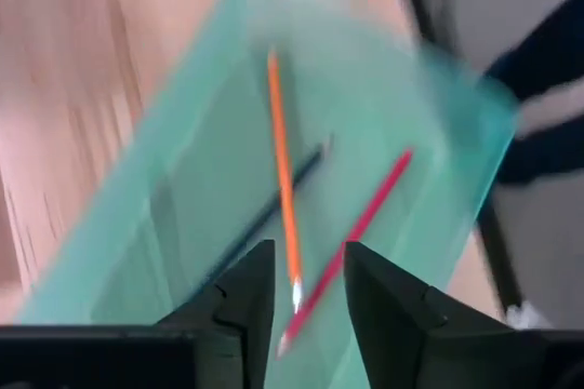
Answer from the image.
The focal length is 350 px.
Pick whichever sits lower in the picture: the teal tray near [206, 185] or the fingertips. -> the fingertips
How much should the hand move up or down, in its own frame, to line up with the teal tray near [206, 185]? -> 2.1cm down
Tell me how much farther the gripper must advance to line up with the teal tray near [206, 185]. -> 13.9cm
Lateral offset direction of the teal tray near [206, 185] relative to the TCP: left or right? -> left
